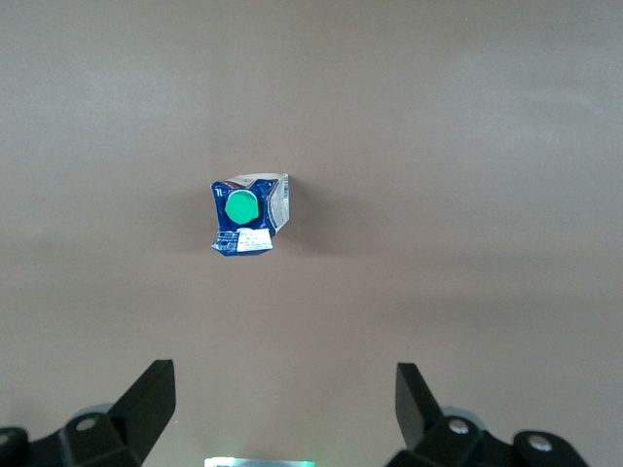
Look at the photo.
**Question:** How far away does the green cap at pixel (240, 206) sit from the point where this was shot?
**Answer:** Around 37.3 cm.

**Question:** How wide does the hand have to open to take the green cap at pixel (240, 206)?
**Answer:** Around 3.4 cm.

